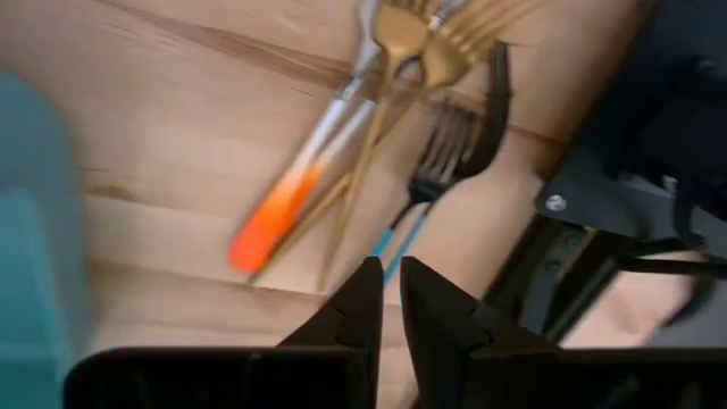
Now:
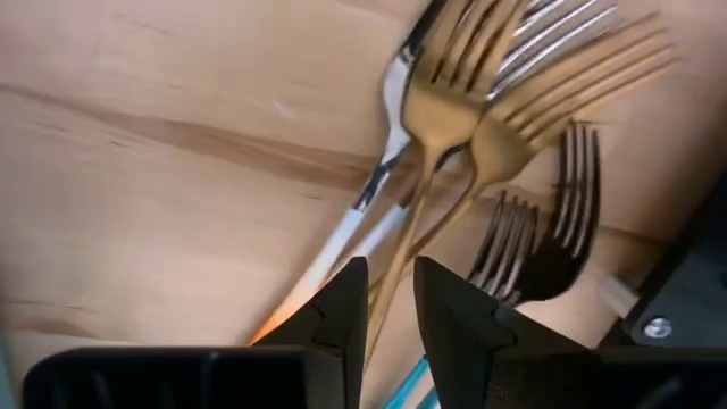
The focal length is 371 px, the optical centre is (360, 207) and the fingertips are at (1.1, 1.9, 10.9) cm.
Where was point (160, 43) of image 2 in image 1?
out of view
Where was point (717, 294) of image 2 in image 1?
[597, 177]
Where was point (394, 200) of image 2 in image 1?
[366, 97]
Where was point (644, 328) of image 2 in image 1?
[545, 202]
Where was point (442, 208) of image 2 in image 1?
[400, 106]
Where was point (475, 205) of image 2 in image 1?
[424, 105]
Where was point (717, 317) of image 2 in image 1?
[597, 195]
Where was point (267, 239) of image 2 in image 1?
[271, 125]
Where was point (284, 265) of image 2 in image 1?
[283, 147]
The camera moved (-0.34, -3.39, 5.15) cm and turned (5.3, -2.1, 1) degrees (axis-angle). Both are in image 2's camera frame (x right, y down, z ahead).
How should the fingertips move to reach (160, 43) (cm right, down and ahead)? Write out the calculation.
Match in image 1: out of view, so can't triangulate
Depth ≈ 10.3 cm
Right of the camera = (x − centre x) × depth ÷ focal length = (160 − 360) × 10.3 ÷ 371 = -5.6 cm
Down from the camera = (y − centre y) × depth ÷ focal length = (43 − 207) × 10.3 ÷ 371 = -4.6 cm
Offset = (right, down, depth) − fingertips = (-5.6, -4.6, 10.3) − (1.1, 1.9, 10.9) = (-6.7, -6.5, -0.6) cm
If I closed now, would that point be between the fingertips? no
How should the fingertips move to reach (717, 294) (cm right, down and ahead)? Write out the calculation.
Match in image 1: (597, 177)
Lens distortion: small
Corrected for the turn = (597, 177) rotated by (-5.3, 2.1, -1) degrees = (615, 207)
Disparity in x = 615 − 717 = -102 px
Pixels from centre = 615 − 360 = 255 px
Depth = (focal length × move right − pixels from centre × move ahead) ÷ disparity = (371 × (-0.34) − 255 × 5.15) ÷ (-102) = (-126.14 − 1313.25) ÷ (-102) = -1439.39 ÷ (-102) = 14.1 cm
Right of the camera ≈ 13.7 cm
Down from the camera ≈ 3.4 cm
Offset = (right, down, depth) − fingertips = (13.7, 3.4, 14.1) − (1.1, 1.9, 10.9) = (12.6, 1.5, 3.2) cm
If I closed now, would that point be between the fingertips? no
